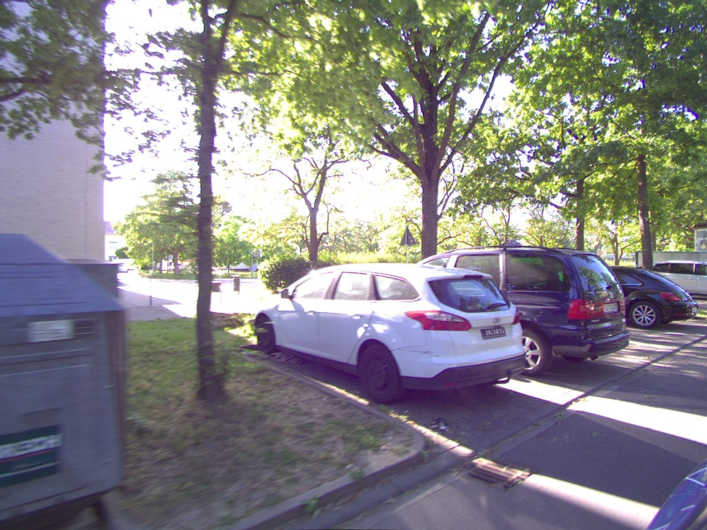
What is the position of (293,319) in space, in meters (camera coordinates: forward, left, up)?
(6.20, 0.85, -0.74)

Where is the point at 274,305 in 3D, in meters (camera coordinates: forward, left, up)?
(6.68, 1.20, -0.60)

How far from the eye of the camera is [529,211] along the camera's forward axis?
112ft

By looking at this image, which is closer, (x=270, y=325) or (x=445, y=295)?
(x=445, y=295)

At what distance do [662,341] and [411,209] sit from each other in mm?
16809

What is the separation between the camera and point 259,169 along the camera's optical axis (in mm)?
19096

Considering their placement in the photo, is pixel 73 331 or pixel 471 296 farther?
pixel 73 331

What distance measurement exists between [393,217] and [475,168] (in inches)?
237

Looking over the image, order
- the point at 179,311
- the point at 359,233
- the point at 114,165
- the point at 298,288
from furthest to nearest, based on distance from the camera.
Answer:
the point at 359,233 → the point at 179,311 → the point at 114,165 → the point at 298,288

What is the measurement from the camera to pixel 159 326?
30.0ft

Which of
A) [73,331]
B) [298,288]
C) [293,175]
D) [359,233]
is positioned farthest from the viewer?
[359,233]

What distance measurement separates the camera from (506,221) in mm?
31157

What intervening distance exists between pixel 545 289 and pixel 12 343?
7.82 meters

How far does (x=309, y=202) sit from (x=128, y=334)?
43.4ft

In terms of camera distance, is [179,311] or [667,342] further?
[179,311]

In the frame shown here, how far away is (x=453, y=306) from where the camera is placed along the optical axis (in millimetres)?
4412

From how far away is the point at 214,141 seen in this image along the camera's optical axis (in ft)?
14.0

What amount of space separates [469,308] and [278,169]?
15.9 meters

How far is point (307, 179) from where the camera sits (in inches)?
891

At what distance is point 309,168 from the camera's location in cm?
1996

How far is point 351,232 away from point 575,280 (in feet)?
206

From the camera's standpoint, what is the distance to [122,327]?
339 inches

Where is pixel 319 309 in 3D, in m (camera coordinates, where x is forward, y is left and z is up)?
(5.72, 0.44, -0.56)
